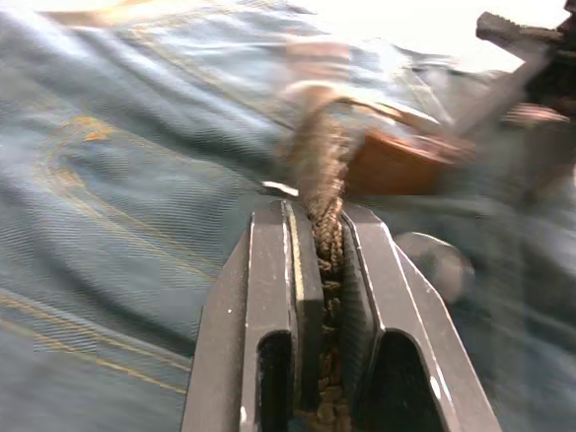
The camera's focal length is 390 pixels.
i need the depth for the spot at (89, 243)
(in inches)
5.0 in
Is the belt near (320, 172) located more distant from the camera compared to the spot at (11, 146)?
no
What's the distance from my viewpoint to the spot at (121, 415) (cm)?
9.8 cm
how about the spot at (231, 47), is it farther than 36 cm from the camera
no
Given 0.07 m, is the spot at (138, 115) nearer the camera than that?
no
